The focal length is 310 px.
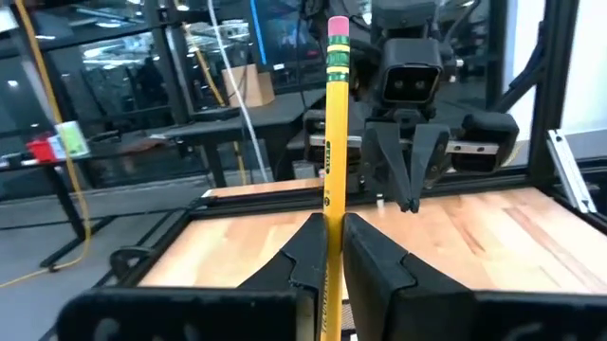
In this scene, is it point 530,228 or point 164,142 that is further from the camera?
point 164,142

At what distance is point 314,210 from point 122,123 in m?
3.508

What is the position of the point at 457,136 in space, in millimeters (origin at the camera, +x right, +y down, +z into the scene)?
(137, -34, 277)

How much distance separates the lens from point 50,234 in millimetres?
2846

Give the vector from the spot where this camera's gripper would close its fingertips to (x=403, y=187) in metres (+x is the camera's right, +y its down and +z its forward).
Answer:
(0.065, -0.009, 0.129)

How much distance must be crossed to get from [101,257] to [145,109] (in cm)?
171.6

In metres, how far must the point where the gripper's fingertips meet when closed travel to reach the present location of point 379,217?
0.490

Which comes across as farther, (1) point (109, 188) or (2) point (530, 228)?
(1) point (109, 188)

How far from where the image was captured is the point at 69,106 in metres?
3.327

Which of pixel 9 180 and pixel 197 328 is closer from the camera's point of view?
pixel 197 328

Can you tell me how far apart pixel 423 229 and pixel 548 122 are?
0.302m

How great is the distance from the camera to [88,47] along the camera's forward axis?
3.188 meters

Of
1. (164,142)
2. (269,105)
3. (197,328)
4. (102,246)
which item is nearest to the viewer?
(197,328)

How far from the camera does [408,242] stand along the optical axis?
1.620ft

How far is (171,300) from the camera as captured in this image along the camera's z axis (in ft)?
0.114

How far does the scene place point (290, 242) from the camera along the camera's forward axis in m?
0.078

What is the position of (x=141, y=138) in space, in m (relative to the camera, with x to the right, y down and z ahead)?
(-1.159, -0.250, 2.151)

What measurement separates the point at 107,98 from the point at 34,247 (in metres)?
1.634

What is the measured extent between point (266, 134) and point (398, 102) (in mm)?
716

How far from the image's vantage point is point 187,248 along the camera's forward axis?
0.585 metres

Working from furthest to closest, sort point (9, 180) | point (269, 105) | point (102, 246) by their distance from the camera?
point (9, 180), point (102, 246), point (269, 105)

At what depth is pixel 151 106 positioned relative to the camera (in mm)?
3356

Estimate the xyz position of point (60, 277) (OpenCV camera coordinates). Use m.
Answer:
(-1.745, 0.730, 2.154)

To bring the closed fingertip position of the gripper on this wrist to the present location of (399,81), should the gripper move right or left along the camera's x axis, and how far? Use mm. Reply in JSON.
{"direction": "right", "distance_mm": 70}

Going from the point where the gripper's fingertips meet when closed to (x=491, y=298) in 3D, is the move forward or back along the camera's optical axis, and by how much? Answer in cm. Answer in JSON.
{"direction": "back", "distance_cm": 7.5}

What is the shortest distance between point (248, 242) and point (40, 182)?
14.264ft

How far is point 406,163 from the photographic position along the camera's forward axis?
0.859 feet
